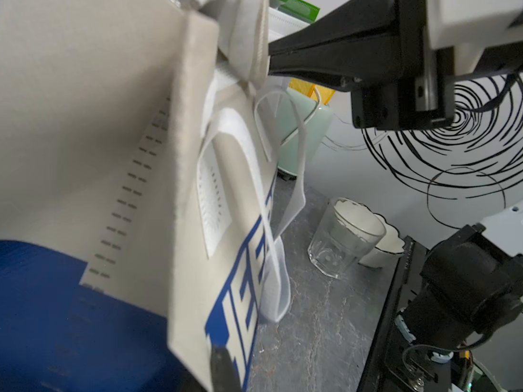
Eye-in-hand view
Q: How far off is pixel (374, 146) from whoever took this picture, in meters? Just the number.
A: 0.742
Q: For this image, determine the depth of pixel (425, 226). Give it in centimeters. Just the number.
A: 74.0
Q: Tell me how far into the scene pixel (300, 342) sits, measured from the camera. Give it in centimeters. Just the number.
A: 38.0
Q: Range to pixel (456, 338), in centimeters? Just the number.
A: 42.9
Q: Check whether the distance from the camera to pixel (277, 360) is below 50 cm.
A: Yep
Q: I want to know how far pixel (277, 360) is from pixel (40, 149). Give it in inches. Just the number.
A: 13.0
